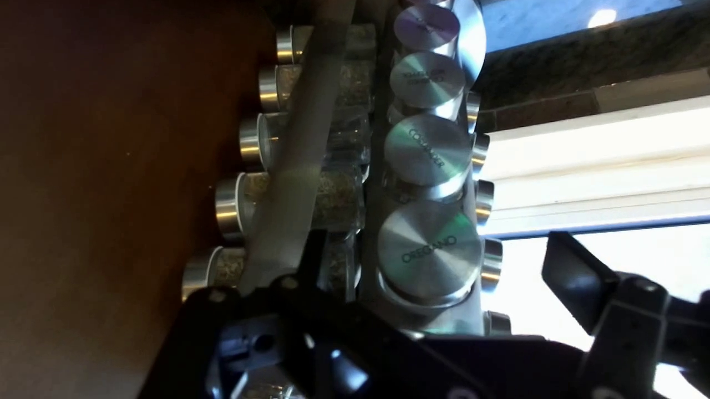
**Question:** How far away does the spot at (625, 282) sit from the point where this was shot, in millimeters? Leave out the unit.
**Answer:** 118

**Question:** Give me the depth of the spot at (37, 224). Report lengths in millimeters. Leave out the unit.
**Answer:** 193

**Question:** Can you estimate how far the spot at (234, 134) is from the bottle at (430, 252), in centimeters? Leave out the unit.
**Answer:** 21.9

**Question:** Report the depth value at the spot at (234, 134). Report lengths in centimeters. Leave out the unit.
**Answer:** 33.8

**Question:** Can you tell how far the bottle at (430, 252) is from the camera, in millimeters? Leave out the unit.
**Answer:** 184

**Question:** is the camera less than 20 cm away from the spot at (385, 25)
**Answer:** No

